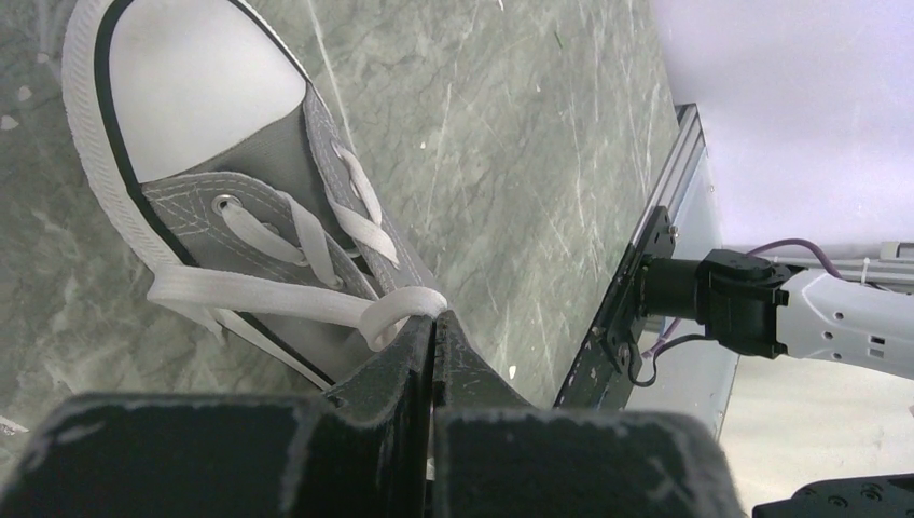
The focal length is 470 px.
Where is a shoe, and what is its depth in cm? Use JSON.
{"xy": [230, 183], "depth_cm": 15.3}
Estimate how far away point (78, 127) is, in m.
0.141
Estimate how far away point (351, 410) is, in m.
0.071
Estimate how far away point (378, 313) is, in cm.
14.2
